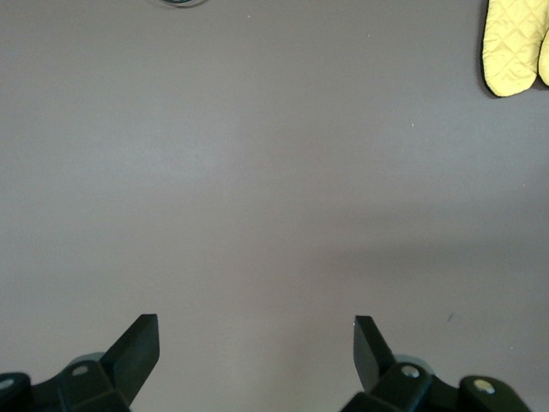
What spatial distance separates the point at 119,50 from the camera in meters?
0.60

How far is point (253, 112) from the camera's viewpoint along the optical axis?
612mm

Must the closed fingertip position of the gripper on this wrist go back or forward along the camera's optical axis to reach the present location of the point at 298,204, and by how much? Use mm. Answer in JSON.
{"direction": "forward", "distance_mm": 463}

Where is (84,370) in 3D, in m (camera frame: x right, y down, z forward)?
(-0.061, 0.051, 0.104)

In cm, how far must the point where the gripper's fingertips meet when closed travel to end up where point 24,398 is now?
9.3

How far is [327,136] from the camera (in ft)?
2.02

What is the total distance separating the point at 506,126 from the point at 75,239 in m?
0.84

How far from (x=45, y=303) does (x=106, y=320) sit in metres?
0.12

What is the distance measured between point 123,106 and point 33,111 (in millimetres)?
171

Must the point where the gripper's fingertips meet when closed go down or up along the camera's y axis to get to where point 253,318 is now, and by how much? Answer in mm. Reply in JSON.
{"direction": "down", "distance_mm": 149}

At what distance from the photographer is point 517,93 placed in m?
0.61

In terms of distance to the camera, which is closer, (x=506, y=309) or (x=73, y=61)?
(x=73, y=61)

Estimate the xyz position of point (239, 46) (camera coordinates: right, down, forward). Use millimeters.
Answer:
(-68, -296, 601)

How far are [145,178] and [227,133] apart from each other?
0.18 metres

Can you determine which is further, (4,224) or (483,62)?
(4,224)

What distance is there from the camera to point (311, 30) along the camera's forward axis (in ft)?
1.96

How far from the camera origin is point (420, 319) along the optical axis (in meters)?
0.65

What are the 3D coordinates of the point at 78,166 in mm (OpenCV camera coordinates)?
(-374, -82, 621)

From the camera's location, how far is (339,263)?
0.64 metres

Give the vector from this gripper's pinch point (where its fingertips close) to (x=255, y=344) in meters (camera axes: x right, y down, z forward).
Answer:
(-0.033, 0.203, 0.488)

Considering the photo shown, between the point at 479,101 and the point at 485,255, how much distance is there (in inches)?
11.42

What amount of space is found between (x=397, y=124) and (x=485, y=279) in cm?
34.5

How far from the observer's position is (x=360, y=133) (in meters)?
0.61

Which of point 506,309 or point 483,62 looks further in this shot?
point 506,309

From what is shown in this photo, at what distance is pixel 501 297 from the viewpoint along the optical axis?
25.35 inches
